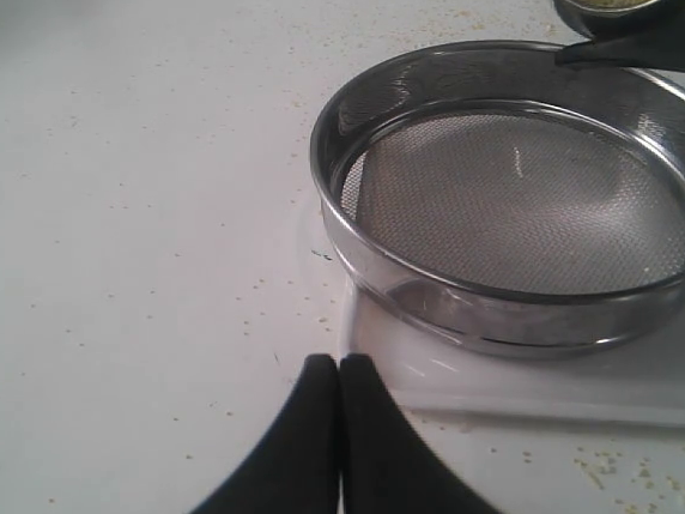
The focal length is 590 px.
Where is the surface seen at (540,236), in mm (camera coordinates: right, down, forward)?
(105, -11, 318)

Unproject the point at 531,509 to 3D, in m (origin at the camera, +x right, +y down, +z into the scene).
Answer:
(0.071, 0.095, 0.228)

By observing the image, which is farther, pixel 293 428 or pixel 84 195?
pixel 84 195

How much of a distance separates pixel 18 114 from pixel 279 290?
309mm

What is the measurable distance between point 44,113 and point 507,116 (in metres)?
0.359

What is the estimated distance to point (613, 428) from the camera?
24.8 centimetres

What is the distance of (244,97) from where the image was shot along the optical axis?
461 millimetres

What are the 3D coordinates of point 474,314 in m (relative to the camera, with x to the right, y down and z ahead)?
(0.054, 0.023, 0.244)

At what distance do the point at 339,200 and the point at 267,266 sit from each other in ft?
0.181

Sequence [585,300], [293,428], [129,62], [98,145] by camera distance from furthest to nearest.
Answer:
[129,62] > [98,145] > [585,300] > [293,428]

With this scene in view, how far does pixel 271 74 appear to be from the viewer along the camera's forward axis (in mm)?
484

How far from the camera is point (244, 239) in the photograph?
0.346 m

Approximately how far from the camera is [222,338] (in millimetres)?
296

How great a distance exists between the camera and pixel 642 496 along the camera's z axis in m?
0.228

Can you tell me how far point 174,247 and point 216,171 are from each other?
7.3 centimetres

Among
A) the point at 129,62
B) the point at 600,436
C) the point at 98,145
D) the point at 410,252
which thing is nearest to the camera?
the point at 600,436

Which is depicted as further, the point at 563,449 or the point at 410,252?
the point at 410,252

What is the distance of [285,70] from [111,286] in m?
0.249

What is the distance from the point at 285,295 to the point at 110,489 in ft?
0.392

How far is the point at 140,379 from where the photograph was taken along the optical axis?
11.13 inches

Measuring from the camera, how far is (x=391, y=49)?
0.493m

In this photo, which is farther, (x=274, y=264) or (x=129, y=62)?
(x=129, y=62)

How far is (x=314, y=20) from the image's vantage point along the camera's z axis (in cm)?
54.9
